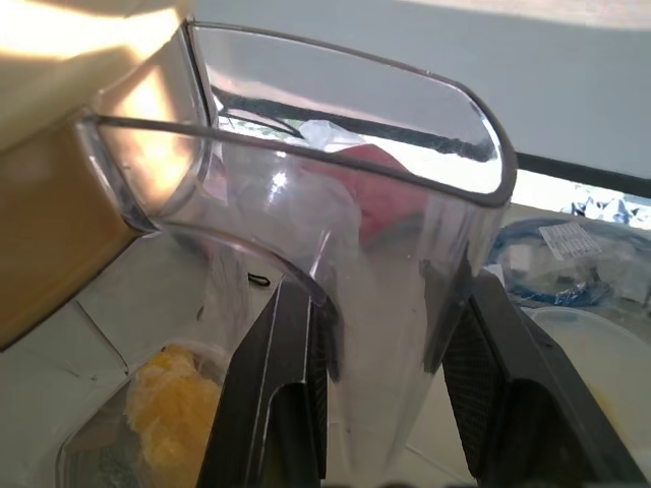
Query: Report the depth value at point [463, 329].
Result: The camera is 69mm from point [463, 329].
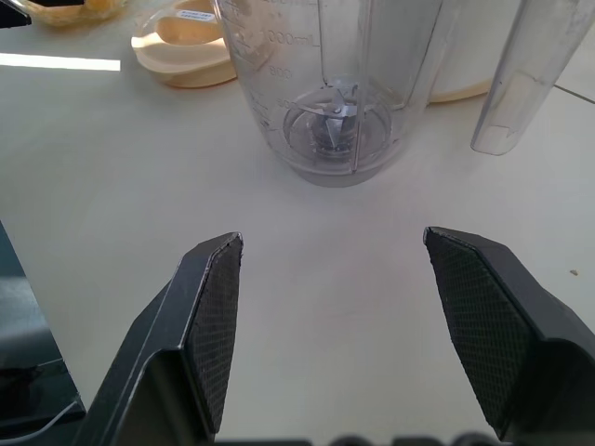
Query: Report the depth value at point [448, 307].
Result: The camera is 91mm from point [448, 307].
